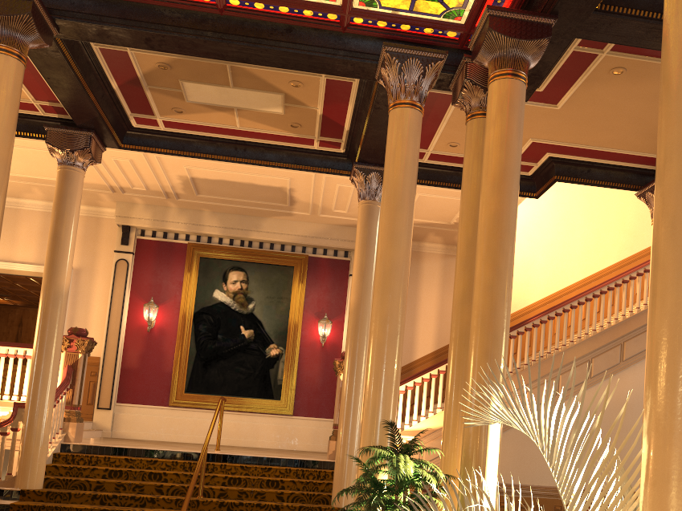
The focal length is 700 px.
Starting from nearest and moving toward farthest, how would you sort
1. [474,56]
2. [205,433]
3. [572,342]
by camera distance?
[474,56] < [572,342] < [205,433]

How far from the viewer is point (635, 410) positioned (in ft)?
37.5

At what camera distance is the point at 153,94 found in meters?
9.74

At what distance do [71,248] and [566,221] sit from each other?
10.9 metres

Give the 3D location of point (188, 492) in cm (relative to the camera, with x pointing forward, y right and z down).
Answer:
(833, -183, 289)

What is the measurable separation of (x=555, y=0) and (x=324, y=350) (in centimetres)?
962

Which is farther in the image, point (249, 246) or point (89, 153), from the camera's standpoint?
point (249, 246)

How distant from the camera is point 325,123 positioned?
10075 mm

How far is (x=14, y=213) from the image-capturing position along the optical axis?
15.3 metres

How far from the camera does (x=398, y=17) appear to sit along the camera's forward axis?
7421mm

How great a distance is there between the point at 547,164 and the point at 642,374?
13.6ft

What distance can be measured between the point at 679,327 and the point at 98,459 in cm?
1014

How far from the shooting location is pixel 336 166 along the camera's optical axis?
36.2 feet

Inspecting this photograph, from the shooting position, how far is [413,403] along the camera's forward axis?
48.9 ft

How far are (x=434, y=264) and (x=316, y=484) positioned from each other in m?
7.00

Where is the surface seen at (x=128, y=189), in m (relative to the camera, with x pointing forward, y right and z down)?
(14.08, -4.07, -1.21)

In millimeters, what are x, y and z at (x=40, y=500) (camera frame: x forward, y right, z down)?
(9114, -3929, 3234)

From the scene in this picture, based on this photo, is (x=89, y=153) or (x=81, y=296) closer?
(x=89, y=153)

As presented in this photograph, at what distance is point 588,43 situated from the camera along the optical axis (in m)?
7.56

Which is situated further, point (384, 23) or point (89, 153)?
point (89, 153)

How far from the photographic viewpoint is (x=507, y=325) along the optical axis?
6.13 m

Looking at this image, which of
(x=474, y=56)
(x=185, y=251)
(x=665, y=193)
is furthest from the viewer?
(x=185, y=251)

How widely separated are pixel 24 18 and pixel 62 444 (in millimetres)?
6054
